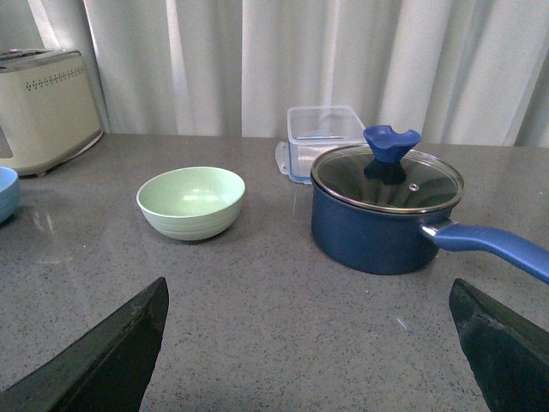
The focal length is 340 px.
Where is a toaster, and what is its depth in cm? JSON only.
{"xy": [50, 124], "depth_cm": 59.6}
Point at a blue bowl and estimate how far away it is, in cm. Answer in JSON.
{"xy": [10, 192], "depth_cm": 45.7}
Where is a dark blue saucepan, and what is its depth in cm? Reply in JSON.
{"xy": [389, 222], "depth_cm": 34.1}
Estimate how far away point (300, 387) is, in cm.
27.1
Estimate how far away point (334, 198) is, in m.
0.361
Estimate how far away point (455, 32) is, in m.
0.643
